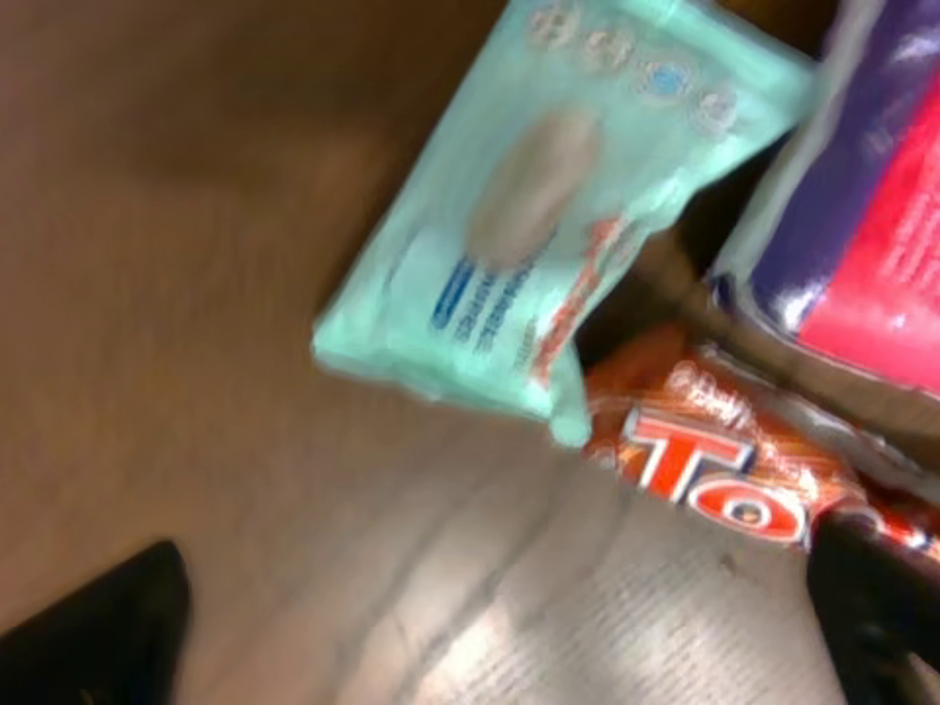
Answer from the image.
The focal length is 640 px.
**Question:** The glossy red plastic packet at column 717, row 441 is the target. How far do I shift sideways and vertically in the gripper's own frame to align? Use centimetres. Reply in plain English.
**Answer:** The alignment correction needed for the glossy red plastic packet at column 717, row 441 in the tool frame is 6.4 centimetres to the right and 2.3 centimetres down.

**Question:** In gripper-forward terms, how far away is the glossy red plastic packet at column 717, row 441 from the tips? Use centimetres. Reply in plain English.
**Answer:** The forward offset of the glossy red plastic packet at column 717, row 441 from the gripper's fingertips along the gripper's pointing direction is 7.4 centimetres.

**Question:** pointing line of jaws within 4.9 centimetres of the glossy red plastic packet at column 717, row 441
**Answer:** no

